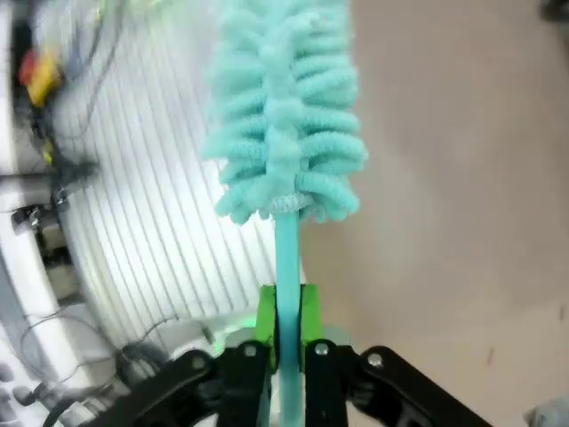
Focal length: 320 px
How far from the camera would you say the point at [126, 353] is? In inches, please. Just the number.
23.5
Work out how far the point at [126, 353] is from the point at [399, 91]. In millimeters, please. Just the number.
698
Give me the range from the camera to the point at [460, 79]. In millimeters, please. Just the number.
317
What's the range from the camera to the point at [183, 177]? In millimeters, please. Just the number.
536
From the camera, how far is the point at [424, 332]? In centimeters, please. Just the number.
37.1
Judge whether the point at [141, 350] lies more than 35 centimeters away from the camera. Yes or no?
Yes.
